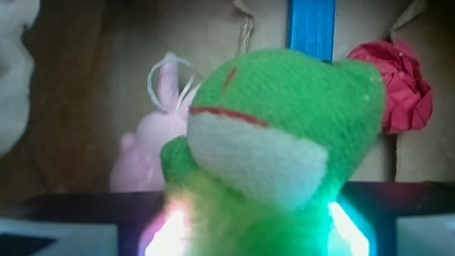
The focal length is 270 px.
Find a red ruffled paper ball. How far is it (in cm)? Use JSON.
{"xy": [401, 91], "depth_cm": 14.5}
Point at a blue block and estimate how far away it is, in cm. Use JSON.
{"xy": [312, 15], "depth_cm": 17.8}
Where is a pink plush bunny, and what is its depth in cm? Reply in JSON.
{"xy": [149, 142], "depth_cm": 15.5}
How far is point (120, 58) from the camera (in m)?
0.200
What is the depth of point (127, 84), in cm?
19.9
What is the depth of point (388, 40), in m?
0.192
